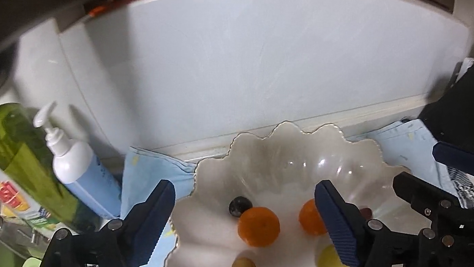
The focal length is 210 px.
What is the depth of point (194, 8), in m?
0.17
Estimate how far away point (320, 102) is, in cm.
28.4
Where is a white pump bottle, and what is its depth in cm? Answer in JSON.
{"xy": [77, 167], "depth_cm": 17.7}
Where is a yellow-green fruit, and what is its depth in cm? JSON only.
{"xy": [331, 266], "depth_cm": 16.0}
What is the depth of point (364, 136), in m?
0.33
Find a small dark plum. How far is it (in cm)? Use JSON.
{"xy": [239, 206], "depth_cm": 23.7}
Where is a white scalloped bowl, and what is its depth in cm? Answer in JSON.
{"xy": [281, 144], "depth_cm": 27.7}
